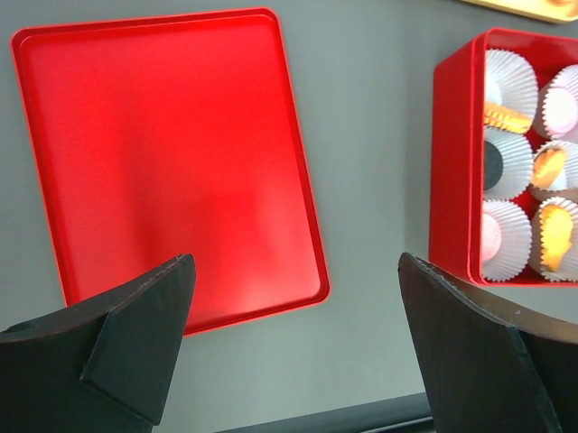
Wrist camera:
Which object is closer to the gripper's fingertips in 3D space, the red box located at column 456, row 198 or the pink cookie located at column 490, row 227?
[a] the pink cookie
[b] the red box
b
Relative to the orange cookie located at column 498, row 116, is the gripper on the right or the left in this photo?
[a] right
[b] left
b
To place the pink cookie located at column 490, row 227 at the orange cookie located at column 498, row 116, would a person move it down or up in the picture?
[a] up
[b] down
a
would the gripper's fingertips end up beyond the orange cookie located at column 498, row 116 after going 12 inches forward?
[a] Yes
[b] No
a
